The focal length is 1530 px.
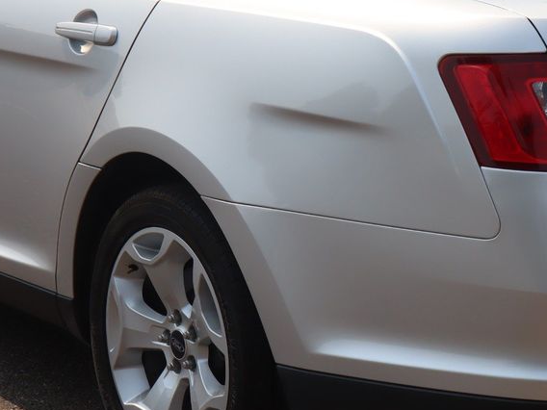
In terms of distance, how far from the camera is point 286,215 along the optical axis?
323 centimetres

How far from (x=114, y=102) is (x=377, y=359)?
38.8 inches

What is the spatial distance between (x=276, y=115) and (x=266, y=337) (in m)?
0.49

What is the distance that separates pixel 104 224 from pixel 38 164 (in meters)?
0.25

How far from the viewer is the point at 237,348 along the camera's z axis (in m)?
3.40

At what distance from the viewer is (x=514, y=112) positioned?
290 cm

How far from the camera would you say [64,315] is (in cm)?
405

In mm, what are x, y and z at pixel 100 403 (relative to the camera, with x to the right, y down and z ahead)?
(-495, 571, 4458)

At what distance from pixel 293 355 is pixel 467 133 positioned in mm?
669

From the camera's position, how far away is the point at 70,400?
4463 mm

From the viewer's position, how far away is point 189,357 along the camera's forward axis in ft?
12.0

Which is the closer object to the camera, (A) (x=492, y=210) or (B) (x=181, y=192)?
(A) (x=492, y=210)

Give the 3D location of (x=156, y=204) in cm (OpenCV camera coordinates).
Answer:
(-27, 0, 358)

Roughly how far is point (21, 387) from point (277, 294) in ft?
5.00

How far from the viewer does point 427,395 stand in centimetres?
309

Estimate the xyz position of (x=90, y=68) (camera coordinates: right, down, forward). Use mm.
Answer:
(-450, -335, 3797)

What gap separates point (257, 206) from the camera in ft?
10.8

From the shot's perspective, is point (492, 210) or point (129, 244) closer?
point (492, 210)

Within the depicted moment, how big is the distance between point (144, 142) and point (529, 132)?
1036mm

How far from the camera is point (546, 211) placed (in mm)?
2867
